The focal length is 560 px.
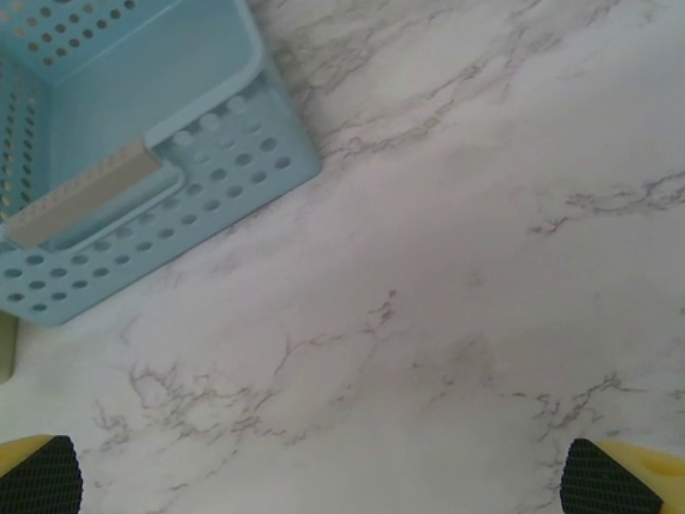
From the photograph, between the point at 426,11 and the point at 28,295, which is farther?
the point at 426,11

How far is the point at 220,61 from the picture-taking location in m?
0.391

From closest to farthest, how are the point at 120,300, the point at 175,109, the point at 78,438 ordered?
the point at 78,438 → the point at 120,300 → the point at 175,109

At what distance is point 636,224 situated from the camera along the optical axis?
22.0cm

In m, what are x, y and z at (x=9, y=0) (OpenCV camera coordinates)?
(-0.265, -0.204, 0.424)

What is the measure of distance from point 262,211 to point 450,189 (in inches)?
4.09

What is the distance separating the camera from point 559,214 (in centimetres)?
23.5

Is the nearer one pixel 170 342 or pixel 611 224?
pixel 611 224

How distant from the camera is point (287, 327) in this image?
0.261 m

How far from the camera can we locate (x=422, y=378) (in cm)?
22.4

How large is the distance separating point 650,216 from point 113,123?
0.366 m

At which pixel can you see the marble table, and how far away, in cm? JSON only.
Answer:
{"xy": [473, 264], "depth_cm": 24.0}

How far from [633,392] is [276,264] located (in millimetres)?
166

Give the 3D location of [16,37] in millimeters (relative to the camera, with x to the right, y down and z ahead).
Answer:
(-270, -182, 443)

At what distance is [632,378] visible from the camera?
195 millimetres

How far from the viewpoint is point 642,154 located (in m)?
0.233

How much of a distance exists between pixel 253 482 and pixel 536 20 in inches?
10.46

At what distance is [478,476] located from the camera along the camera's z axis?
0.198 m
